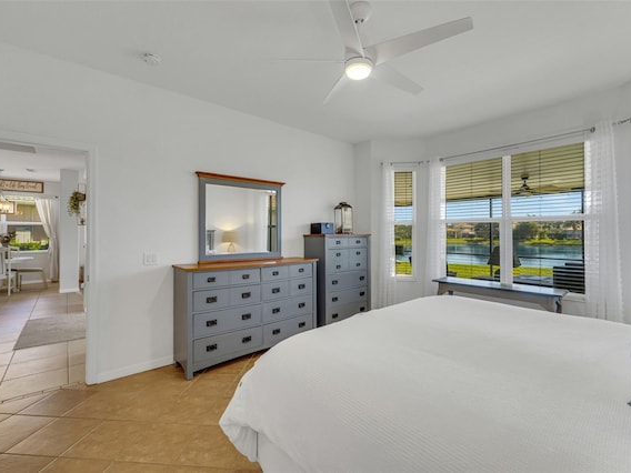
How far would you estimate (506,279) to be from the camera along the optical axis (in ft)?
11.9

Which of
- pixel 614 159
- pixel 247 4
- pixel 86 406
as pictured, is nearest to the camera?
pixel 247 4

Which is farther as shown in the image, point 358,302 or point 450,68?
point 358,302

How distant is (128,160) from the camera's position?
278 cm

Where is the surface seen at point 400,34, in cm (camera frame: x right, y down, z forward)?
(59, -140, 208)

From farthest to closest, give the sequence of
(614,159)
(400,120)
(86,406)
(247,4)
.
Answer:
(400,120) → (614,159) → (86,406) → (247,4)

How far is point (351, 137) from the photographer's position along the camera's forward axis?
4.35 metres

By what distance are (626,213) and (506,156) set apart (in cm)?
131

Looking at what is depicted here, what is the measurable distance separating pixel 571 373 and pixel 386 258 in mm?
3190

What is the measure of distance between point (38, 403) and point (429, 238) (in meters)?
4.26

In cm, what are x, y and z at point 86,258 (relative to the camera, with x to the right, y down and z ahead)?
(-199, 19, 268)

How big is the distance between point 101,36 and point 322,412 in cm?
277

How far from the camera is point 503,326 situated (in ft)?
5.76

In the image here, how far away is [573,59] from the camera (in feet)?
7.69

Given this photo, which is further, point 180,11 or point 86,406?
point 86,406

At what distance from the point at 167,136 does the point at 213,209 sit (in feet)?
2.71

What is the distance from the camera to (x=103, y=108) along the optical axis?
105 inches

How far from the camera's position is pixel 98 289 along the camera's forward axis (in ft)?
8.64

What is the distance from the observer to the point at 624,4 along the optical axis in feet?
5.88

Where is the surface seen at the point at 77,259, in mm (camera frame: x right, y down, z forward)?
(-5039, 484, 6529)

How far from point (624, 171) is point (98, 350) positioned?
16.4 ft

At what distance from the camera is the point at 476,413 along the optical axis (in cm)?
90

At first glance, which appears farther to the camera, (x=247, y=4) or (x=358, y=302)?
(x=358, y=302)
